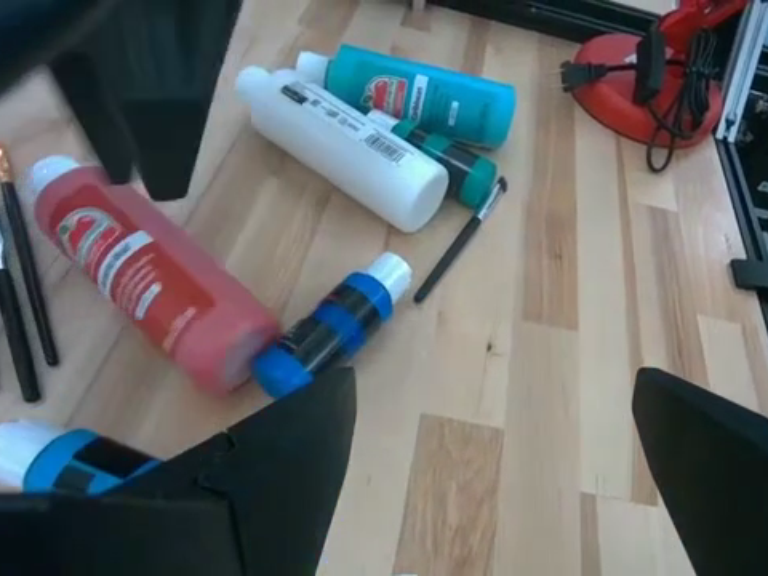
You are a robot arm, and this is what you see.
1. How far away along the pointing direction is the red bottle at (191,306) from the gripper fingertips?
12.3 centimeters
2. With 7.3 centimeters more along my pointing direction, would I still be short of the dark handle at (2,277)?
Yes
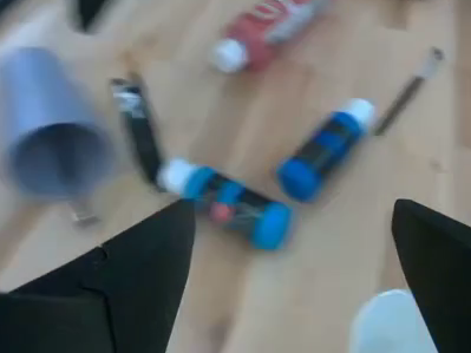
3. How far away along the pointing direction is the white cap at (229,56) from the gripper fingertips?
26.7 centimeters
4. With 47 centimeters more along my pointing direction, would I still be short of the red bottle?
No
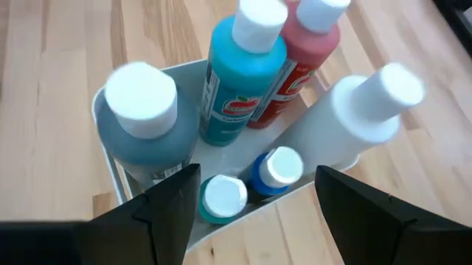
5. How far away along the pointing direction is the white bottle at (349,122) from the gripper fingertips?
4.6 centimeters
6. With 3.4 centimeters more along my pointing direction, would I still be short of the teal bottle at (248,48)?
Yes
